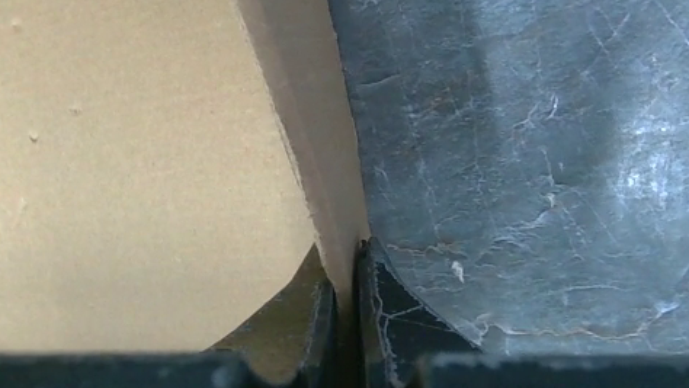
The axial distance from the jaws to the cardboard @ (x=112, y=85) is 5.6 centimetres.
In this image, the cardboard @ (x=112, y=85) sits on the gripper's left.
